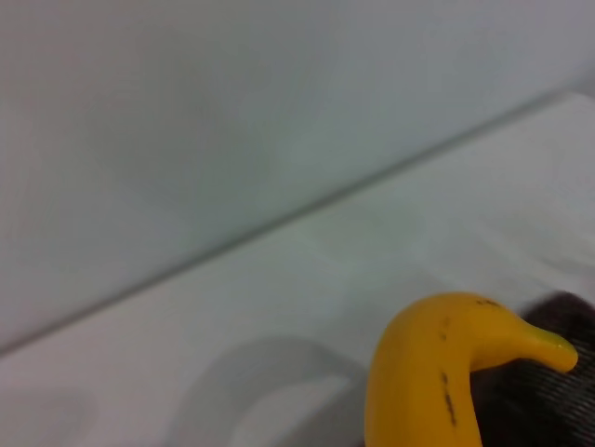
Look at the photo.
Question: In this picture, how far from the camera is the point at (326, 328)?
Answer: ~419mm.

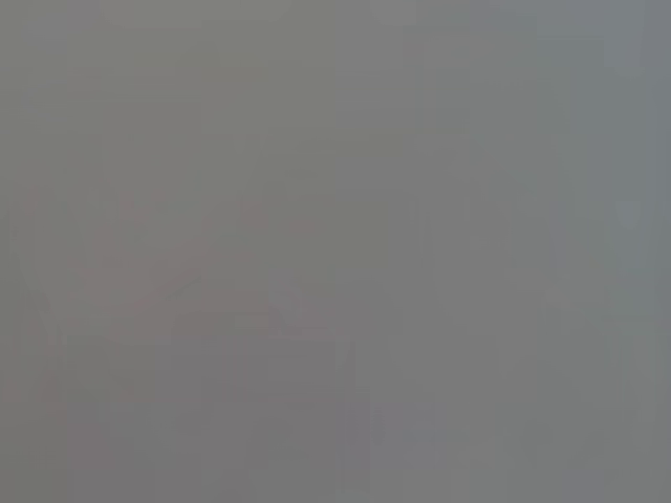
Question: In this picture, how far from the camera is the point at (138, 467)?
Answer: ~282mm.

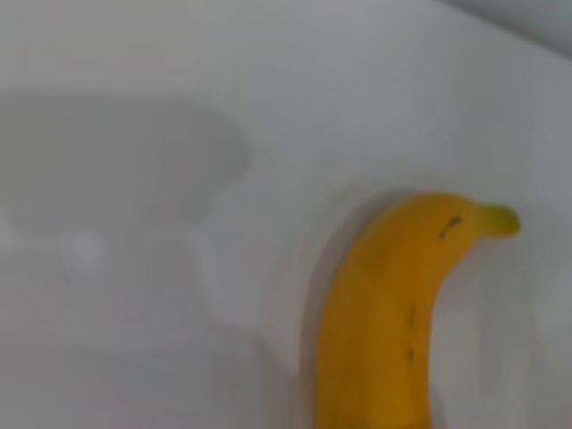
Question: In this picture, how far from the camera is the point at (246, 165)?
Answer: ~240mm.

